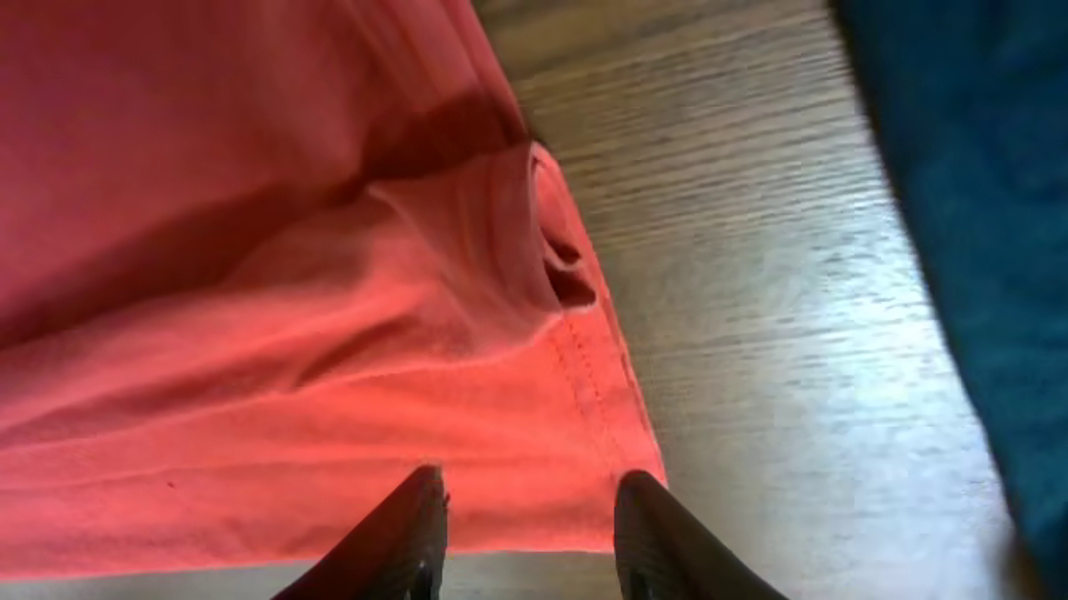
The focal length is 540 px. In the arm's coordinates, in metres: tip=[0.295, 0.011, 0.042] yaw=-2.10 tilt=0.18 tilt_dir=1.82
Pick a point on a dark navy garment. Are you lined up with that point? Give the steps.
Dark navy garment: at (958, 59)
Going straight down, the gripper lands at: (556, 326)
Error right in the image ≈ 0.068 m
Error up in the image ≈ 0.066 m
Image right, in the arm's axes = (cos(yaw), sin(yaw)) = (cos(-2.10), sin(-2.10)) = (-0.505, -0.863)
Image up, in the arm's axes = (-sin(yaw), cos(yaw)) = (0.863, -0.505)
Move = error right * image right + error up * image up = 0.068 * (-0.505, -0.863) + 0.066 * (0.863, -0.505) = (0.023, -0.092) m
Target = tip + move = (0.295, 0.011) + (0.023, -0.092) = (0.318, -0.081) m
Distance to move = sqrt(0.023^2 + (-0.092)^2) = 0.095 m
Lined up (within 0.02 m)? 0.095 >= 0.02, so no
